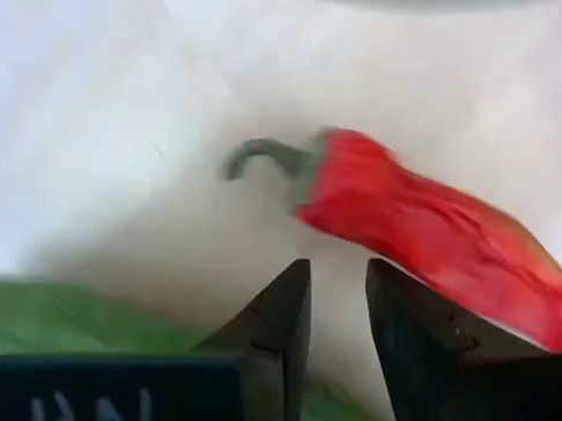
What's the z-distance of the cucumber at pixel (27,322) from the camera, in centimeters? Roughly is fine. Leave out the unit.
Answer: 11
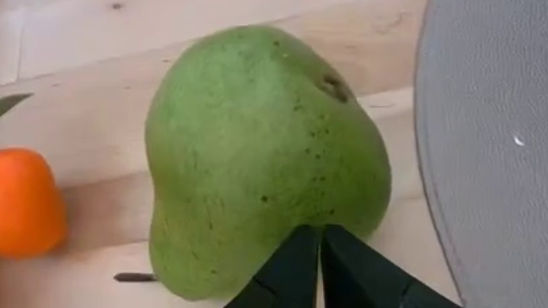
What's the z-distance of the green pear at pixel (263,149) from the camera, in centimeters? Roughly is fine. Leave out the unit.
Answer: 12
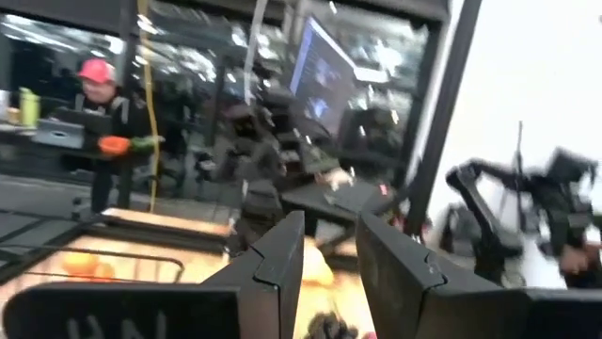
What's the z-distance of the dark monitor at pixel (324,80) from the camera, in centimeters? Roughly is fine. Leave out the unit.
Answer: 130
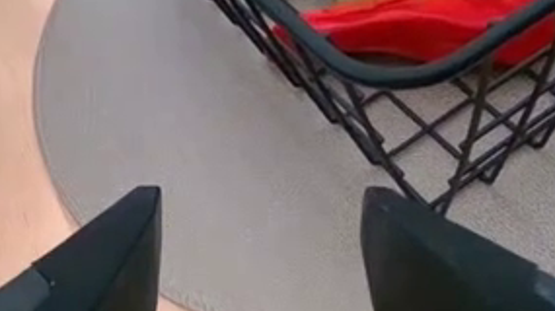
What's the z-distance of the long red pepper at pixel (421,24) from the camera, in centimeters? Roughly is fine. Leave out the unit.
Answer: 27
